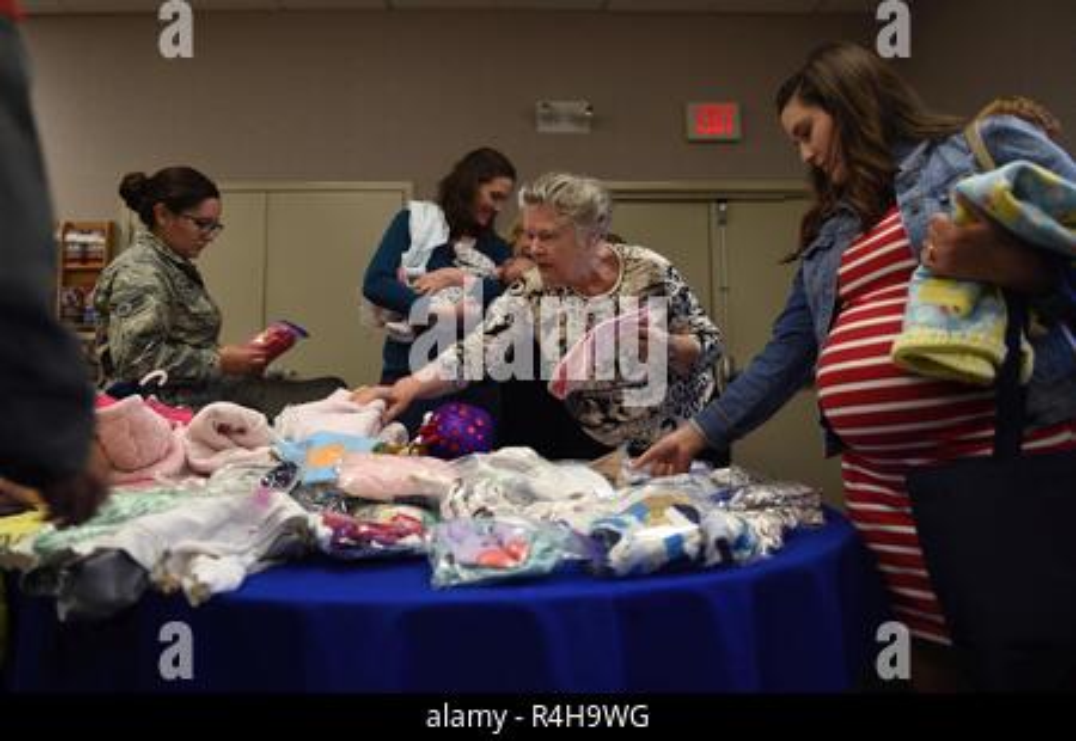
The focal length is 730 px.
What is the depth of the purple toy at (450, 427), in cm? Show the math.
Endpoints: (416, 438), (494, 438)
Real span ≈ 15.4 cm
Span in pixels = 494 - 416 = 78 px
Distance from the camera = focal length * real span / span in pixels = 730 * 15.4 / 78 = 144.1 cm
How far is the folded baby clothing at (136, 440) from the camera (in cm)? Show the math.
Endpoints: (136, 395), (136, 485)
Real span ≈ 15.5 cm
Span in pixels = 485 - 395 = 90 px
Distance from the camera = focal length * real span / span in pixels = 730 * 15.5 / 90 = 125.7 cm
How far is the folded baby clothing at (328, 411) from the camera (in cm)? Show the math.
Endpoints: (276, 416), (382, 412)
Real span ≈ 23.1 cm
Span in pixels = sqrt((382 - 276)^2 + (416 - 412)^2) = 106 px
Distance from the camera = focal length * real span / span in pixels = 730 * 23.1 / 106 = 159.1 cm
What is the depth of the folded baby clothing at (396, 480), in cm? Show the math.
Endpoints: (336, 476), (457, 476)
Real span ≈ 17.7 cm
Span in pixels = 457 - 336 = 121 px
Distance from the camera = focal length * real span / span in pixels = 730 * 17.7 / 121 = 106.8 cm
